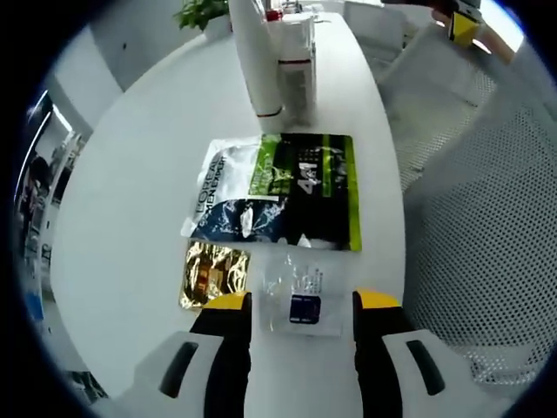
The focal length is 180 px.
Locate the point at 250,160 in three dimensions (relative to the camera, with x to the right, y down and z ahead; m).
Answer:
(-0.046, -0.054, 0.175)

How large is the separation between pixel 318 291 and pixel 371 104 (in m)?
0.235

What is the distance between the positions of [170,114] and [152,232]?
230 mm

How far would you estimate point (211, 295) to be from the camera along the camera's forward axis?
0.435 feet

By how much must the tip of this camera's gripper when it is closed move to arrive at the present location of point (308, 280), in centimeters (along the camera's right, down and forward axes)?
(1.2, 0.0, 0.9)

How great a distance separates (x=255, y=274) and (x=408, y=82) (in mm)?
310

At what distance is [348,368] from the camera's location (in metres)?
0.104

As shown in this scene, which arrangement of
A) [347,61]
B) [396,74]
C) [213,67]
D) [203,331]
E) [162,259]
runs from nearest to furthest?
[203,331] < [162,259] < [396,74] < [347,61] < [213,67]

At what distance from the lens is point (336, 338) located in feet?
0.378

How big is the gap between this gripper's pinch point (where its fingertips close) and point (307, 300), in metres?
0.018

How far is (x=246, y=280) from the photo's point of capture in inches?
5.36

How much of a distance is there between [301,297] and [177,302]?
4.58 inches

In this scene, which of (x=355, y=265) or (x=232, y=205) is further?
(x=232, y=205)

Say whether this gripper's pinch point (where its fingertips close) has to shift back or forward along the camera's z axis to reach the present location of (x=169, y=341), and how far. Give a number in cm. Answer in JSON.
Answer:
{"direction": "back", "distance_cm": 7.5}

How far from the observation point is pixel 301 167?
16.6 cm

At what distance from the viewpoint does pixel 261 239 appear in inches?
5.72

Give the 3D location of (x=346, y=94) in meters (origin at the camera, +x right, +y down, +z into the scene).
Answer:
(0.070, -0.167, 0.212)

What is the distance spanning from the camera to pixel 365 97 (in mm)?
208

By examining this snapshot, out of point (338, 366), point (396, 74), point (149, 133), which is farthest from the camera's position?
point (149, 133)

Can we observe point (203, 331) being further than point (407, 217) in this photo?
No

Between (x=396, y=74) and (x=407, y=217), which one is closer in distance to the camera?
(x=407, y=217)

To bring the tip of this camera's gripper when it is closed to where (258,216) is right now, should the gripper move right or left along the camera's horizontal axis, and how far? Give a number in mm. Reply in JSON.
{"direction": "left", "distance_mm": 29}

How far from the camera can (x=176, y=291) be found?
13.4cm

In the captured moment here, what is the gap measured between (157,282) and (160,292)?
1.0 centimetres

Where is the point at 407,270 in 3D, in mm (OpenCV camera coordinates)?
(99, 50, 138)

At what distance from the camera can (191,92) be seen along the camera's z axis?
0.261m

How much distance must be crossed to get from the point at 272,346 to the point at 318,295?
0.055 m
